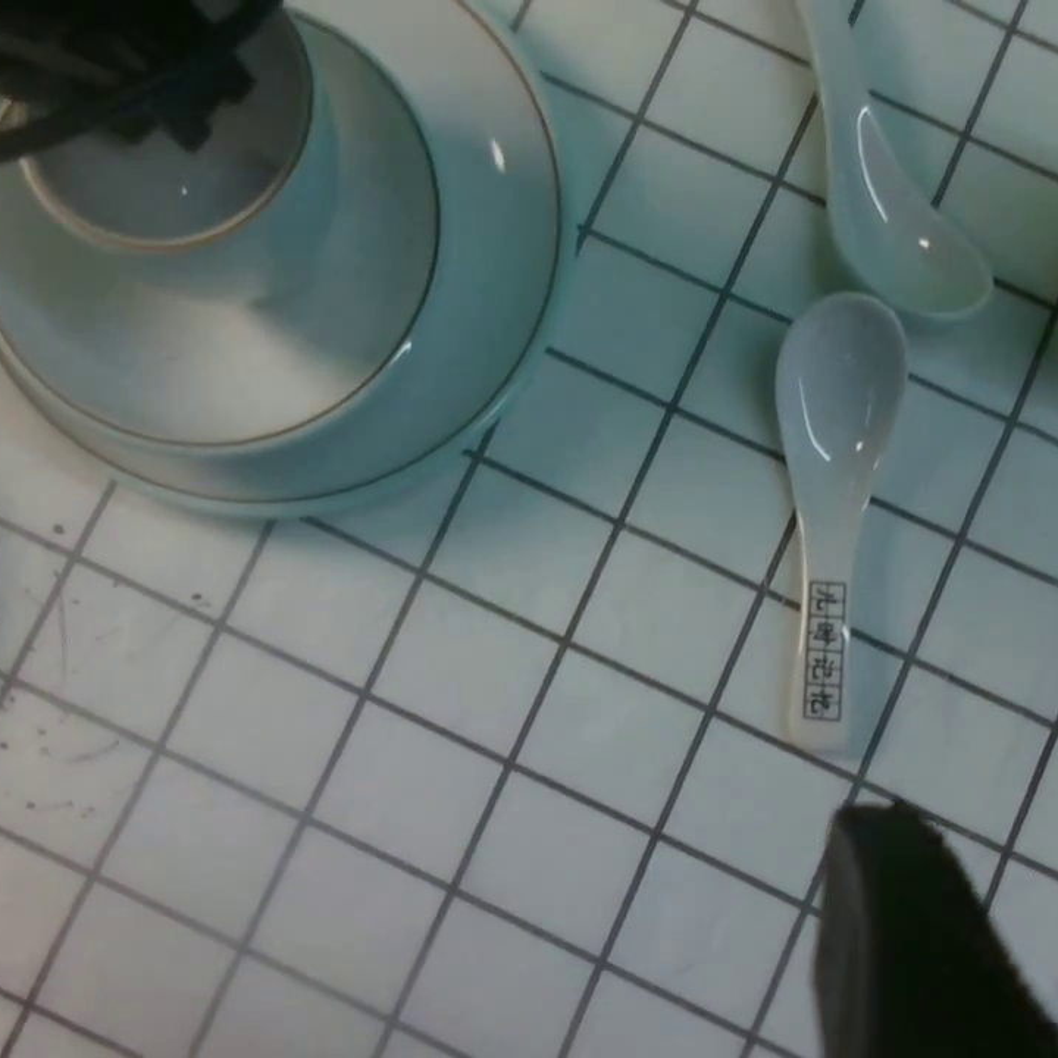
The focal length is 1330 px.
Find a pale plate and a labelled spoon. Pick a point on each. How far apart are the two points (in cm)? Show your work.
Pale plate: pixel (466, 350), depth ≈ 39.9 cm
Labelled spoon: pixel (844, 343), depth ≈ 39.8 cm
Gap across the image ≈ 11.3 cm
Depth gap = 39.9 - 39.8 = 0.1 cm
Distance = √(gap across the image² + depth gap²) = √(11.3² + 0.1²) = 11.3 cm
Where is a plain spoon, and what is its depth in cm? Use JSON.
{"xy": [910, 254], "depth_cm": 41.8}
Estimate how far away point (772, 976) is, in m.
0.39
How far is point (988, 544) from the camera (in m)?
0.41
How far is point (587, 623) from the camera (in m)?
0.40
